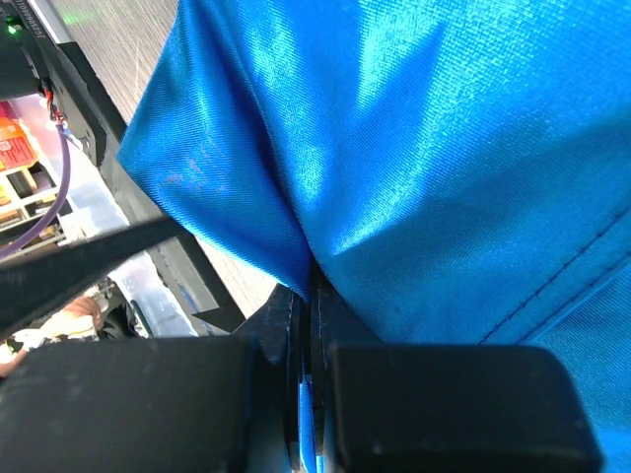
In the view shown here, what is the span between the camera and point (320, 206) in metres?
0.109

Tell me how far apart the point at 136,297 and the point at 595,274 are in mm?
635

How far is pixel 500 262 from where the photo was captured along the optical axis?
3.19 inches

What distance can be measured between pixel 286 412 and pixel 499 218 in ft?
0.180

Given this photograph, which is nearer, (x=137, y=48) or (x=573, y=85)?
(x=573, y=85)

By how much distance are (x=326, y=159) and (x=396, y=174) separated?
2.2cm

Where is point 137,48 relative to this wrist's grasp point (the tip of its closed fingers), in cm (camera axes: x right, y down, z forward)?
(-8.3, -10.7, 3.3)

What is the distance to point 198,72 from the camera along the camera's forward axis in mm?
106

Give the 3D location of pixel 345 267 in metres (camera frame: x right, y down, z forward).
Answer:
(0.008, 0.009, 0.111)

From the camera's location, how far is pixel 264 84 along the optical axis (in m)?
0.105

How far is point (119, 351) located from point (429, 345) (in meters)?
0.027

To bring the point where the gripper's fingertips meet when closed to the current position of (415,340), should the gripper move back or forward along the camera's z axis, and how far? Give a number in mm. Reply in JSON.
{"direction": "back", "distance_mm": 42}

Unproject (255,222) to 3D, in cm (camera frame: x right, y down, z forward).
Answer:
(-1.8, -0.4, 11.2)

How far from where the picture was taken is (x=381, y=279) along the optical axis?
0.344ft

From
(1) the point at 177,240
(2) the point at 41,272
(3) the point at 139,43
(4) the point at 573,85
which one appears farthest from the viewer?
(1) the point at 177,240

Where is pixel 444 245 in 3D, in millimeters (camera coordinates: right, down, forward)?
(29, 2, 88)

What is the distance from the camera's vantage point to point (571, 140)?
2.49 inches

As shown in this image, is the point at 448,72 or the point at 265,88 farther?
the point at 265,88

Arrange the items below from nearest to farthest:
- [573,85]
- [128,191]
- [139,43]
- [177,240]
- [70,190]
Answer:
1. [573,85]
2. [139,43]
3. [177,240]
4. [128,191]
5. [70,190]

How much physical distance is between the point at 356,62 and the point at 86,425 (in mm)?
81

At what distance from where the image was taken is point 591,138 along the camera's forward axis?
0.061 metres

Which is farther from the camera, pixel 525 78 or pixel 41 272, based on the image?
pixel 41 272

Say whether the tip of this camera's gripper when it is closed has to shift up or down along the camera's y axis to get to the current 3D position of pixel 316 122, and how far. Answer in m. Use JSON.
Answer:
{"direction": "up", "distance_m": 0.047}

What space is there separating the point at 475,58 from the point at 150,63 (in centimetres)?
16.3

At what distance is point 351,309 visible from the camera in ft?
0.386

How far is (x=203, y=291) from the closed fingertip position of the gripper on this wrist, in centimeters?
17.2

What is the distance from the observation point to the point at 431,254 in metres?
0.091
